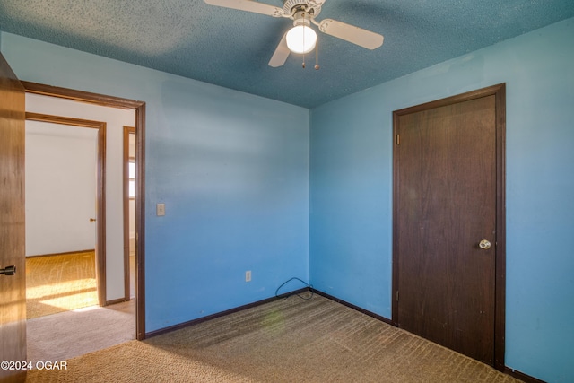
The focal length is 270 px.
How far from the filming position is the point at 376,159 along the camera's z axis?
2.82 meters

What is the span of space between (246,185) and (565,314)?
2731 mm

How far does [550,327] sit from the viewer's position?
5.88 ft

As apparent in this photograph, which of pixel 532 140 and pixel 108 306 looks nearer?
pixel 532 140

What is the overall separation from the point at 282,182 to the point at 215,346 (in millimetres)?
1860

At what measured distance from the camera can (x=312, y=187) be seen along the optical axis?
3.57 meters

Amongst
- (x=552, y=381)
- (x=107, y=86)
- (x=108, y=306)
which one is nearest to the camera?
(x=552, y=381)

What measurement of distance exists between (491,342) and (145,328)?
2822 mm

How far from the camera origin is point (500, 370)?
197 centimetres

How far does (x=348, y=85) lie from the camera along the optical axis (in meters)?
2.79

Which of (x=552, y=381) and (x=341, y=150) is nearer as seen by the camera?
(x=552, y=381)

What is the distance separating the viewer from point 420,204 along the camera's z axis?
97.0 inches

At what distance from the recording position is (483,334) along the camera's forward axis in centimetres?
207

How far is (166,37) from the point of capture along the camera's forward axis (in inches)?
75.9

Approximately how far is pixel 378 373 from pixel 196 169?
2.31m

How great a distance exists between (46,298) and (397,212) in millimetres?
4209

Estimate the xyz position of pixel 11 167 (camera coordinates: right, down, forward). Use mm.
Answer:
(-1641, -144, 1613)

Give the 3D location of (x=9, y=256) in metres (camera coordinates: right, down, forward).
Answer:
(-1.61, 0.38, 1.57)

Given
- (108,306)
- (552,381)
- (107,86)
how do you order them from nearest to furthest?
(552,381)
(107,86)
(108,306)

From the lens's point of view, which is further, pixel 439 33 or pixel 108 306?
pixel 108 306

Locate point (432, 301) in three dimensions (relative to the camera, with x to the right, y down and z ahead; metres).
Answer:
(1.28, 0.97, 2.38)

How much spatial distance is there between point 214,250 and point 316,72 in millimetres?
2004

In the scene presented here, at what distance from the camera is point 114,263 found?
10.6 ft
